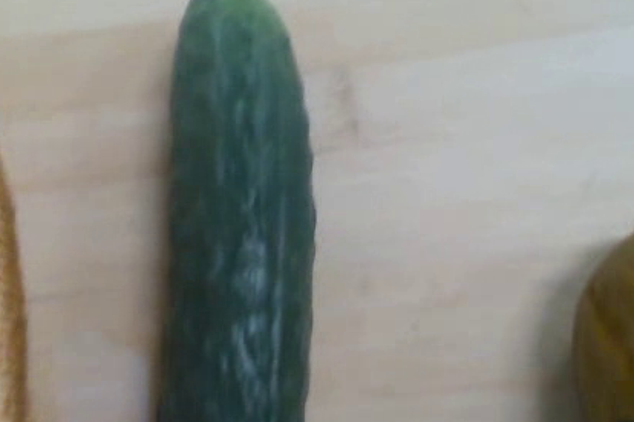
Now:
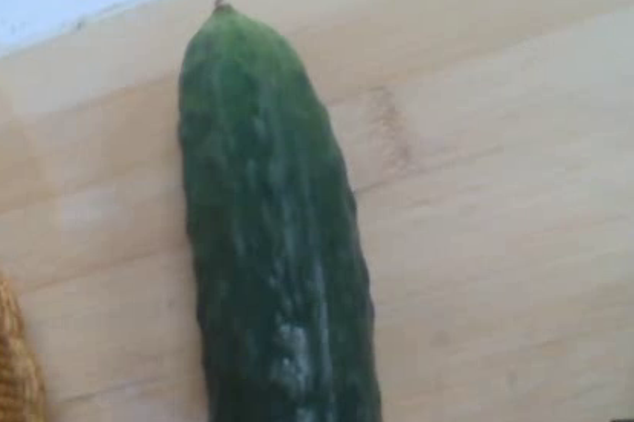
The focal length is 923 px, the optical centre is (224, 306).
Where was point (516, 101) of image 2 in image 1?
[450, 99]
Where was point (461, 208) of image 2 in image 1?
[394, 179]
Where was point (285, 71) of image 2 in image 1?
[271, 36]
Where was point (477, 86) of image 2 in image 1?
[420, 81]
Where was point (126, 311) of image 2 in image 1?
[92, 225]
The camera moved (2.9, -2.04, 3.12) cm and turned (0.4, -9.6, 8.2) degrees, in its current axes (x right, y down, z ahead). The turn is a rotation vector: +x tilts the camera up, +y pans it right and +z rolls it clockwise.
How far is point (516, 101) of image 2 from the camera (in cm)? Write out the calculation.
Match in image 1: (450, 99)
Lens distortion: small
With the camera's turn undone = (450, 99) rotated by (-0.4, 9.6, -8.2) degrees = (587, 51)
Parallax in x = 587 - 516 = 71 px
Pixels from centre = 587 - 224 = 363 px
Depth = (focal length × move right - pixels from centre × move ahead) / parallax = (923 × 2.9 - 363 × 3.12) / 71 = (2676.7 - 1132.56) / 71 = 1544.14 / 71 = 21.7 cm
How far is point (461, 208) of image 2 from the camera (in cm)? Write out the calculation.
Match in image 1: (394, 179)
Lens distortion: small
With the camera's turn undone = (394, 179) rotated by (-0.4, 9.6, -8.2) degrees = (539, 145)
Parallax in x = 539 - 461 = 78 px
Pixels from centre = 539 - 224 = 315 px
Depth = (focal length × move right - pixels from centre × move ahead) / parallax = (923 × 2.9 - 315 × 3.12) / 78 = (2676.7 - 982.8) / 78 = 1693.9 / 78 = 21.7 cm
